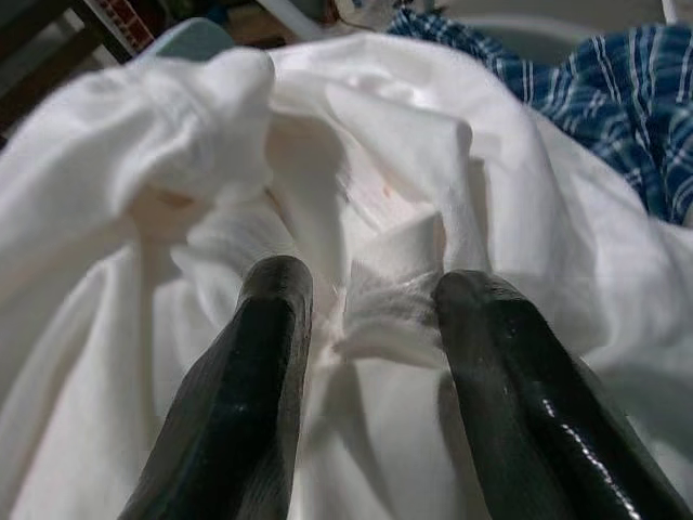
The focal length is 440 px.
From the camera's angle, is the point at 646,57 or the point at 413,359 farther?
the point at 646,57

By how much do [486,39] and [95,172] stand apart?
0.890ft

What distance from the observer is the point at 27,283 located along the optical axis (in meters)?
0.123

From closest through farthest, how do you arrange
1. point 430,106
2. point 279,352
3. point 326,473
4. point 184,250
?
1. point 279,352
2. point 326,473
3. point 184,250
4. point 430,106

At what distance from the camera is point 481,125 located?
144 mm

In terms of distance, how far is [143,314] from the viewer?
0.124m

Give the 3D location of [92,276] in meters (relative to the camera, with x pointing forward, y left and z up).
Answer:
(0.122, 0.070, -0.005)

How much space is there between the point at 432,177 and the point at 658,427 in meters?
0.094

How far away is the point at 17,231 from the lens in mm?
122

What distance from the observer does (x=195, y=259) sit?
0.438 ft

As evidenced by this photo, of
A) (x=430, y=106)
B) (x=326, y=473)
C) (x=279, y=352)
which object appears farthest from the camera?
(x=430, y=106)

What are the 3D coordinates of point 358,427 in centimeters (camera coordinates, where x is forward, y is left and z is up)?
(10.4, -0.4, -4.1)

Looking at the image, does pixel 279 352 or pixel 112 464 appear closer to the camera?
pixel 279 352

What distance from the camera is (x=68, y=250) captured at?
0.124 metres

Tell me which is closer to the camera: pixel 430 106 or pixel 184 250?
pixel 184 250

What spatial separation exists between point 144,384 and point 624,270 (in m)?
0.133

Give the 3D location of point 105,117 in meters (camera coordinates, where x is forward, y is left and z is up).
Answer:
(0.131, 0.071, 0.042)

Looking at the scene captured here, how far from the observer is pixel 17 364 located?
0.117 m

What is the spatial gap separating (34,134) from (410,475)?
144 mm

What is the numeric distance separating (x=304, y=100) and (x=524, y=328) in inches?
4.85

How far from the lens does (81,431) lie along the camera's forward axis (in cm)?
10.5

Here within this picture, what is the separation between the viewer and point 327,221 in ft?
0.503

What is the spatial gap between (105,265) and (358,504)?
0.299ft
